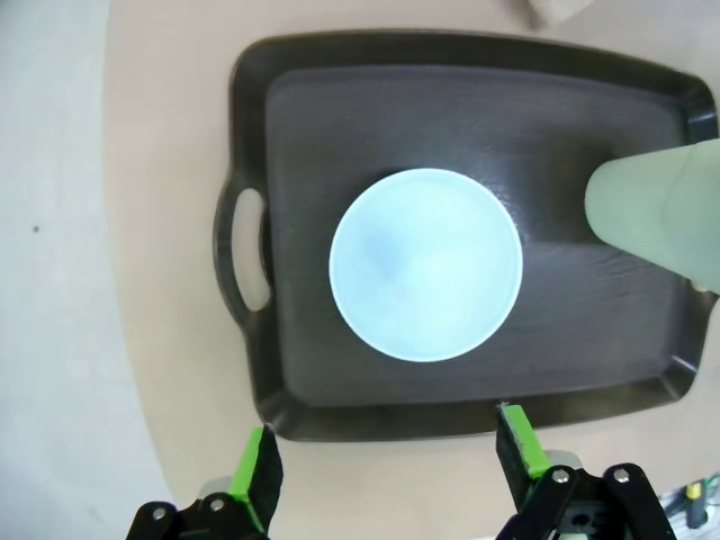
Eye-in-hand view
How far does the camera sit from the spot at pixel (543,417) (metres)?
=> approximately 0.328 m
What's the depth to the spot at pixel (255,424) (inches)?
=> approximately 12.3 in
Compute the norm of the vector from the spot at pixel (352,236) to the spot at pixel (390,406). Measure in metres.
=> approximately 0.140 m
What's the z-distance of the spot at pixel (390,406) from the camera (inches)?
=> approximately 12.4 in
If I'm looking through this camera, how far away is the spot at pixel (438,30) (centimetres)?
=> approximately 24.9 cm
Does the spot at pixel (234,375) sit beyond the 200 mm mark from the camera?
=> yes
